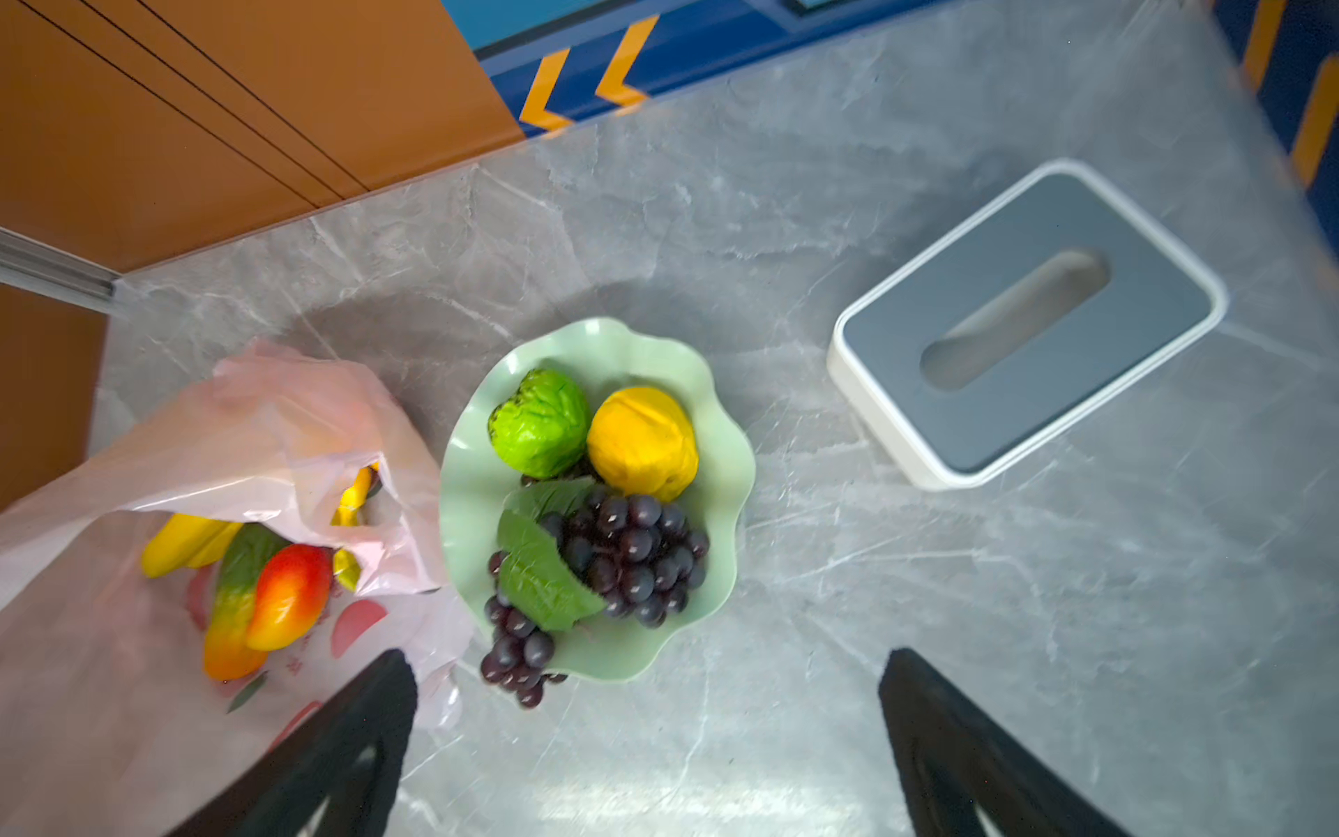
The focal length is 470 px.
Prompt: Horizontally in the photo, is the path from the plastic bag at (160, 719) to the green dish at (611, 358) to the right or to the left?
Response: Right

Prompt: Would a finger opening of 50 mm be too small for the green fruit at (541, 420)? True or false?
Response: True

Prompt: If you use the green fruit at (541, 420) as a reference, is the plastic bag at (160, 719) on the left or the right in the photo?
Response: Left

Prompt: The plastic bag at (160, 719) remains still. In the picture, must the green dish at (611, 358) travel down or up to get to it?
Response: Down

